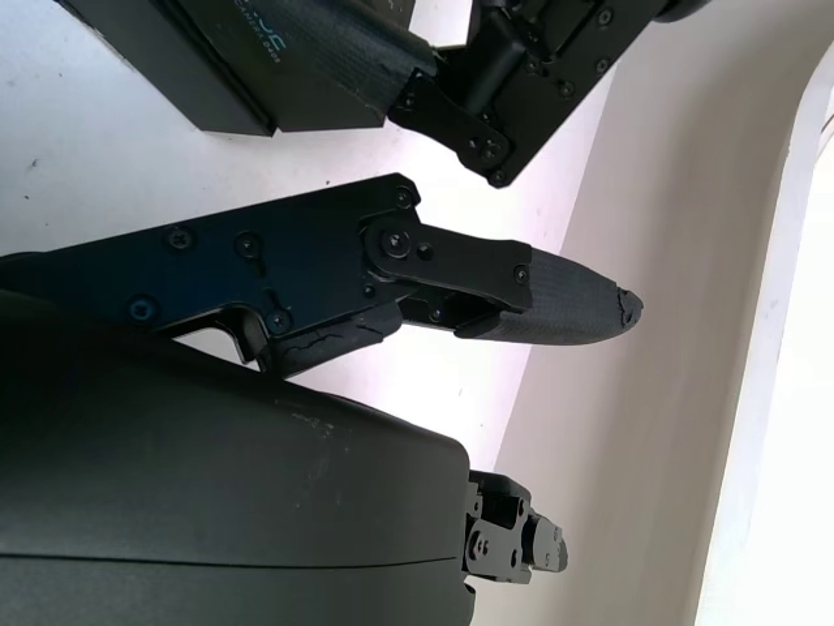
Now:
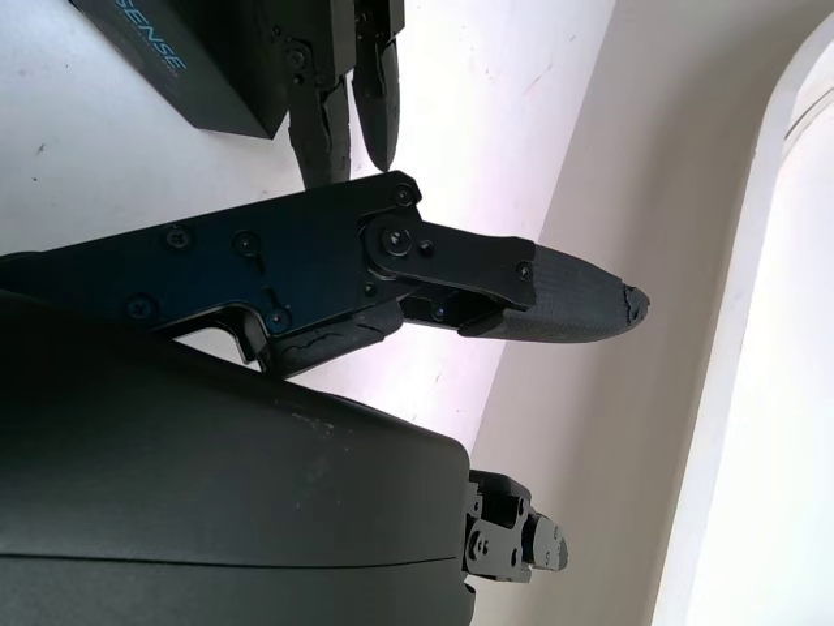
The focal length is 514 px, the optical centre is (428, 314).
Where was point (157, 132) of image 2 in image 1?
[159, 142]
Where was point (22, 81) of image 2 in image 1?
[13, 91]
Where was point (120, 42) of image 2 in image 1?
[116, 47]
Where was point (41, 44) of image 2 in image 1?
[32, 52]
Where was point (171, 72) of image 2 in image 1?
[170, 77]
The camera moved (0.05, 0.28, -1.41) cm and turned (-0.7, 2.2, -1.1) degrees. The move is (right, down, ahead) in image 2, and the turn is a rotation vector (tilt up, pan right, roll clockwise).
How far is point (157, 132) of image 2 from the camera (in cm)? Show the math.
Same point in image 1: (159, 142)
Lens distortion: small
With the camera's turn undone = (159, 142) rotated by (0.7, -2.2, 1.1) degrees = (136, 126)
Shift in x = 136 − 157 = -21 px
Pixels from centre = 136 − 428 = -292 px
Depth = (focal length × move right − pixels from centre × move ahead) ÷ shift = (514 × 0.05 − (-292) × (-1.41)) ÷ (-21) = (25.7 − 411.72) ÷ (-21) = -386.02 ÷ (-21) = 18.4 cm
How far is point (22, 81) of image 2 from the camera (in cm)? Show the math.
Same point in image 1: (13, 91)
Lens distortion: small
With the camera's turn undone = (13, 91) rotated by (0.7, -2.2, 1.1) degrees = (-18, 68)
Shift in x = -18 − 22 = -40 px
Pixels from centre = -18 − 428 = -446 px
Depth = (focal length × move right − pixels from centre × move ahead) ÷ shift = (514 × 0.05 − (-446) × (-1.41)) ÷ (-40) = (25.7 − 628.86) ÷ (-40) = -603.16 ÷ (-40) = 15.1 cm
